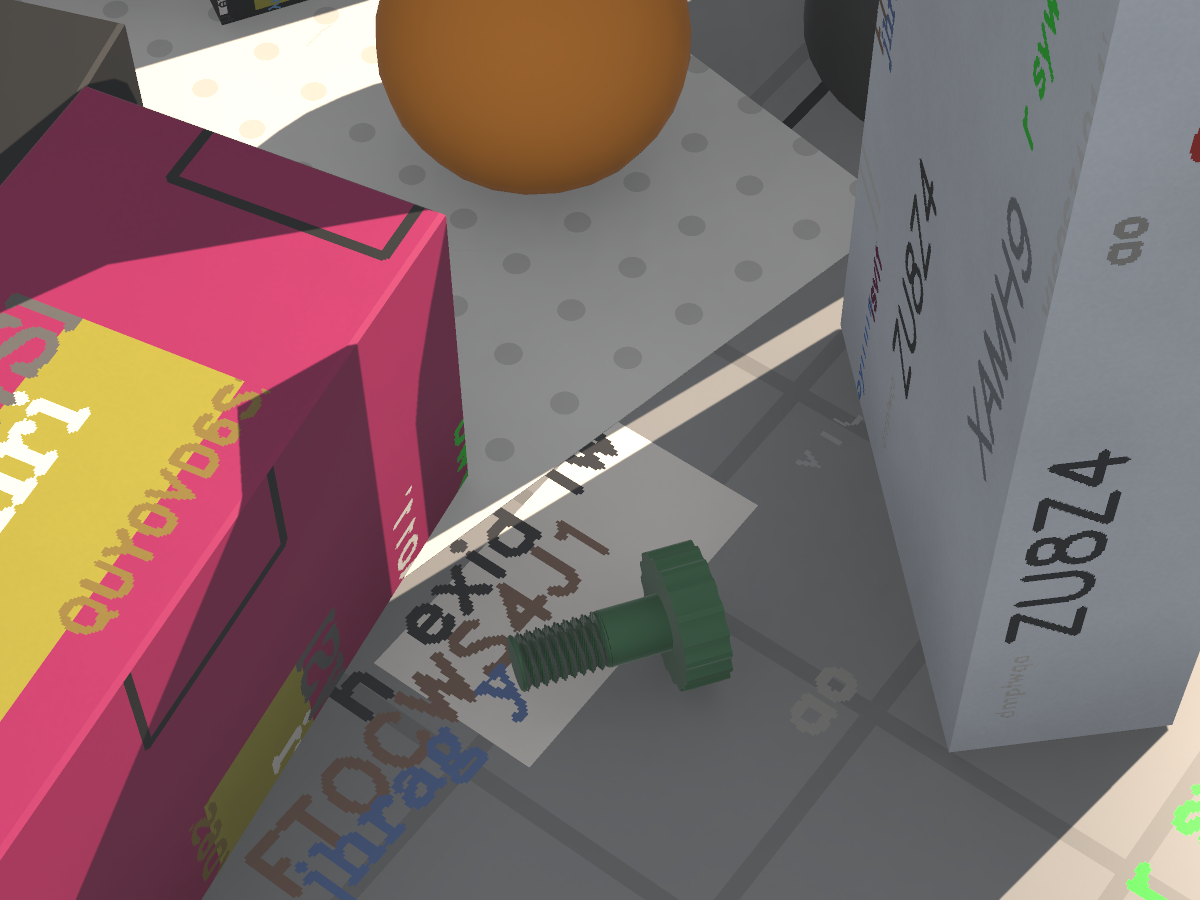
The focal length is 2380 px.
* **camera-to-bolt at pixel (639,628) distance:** 39 cm.
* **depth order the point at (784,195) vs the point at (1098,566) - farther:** The point at (784,195).
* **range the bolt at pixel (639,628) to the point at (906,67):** 10 cm.
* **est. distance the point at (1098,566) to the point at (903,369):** 6 cm.
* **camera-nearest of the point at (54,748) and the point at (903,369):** The point at (54,748).
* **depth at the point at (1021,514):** 34 cm.
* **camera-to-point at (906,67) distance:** 37 cm.
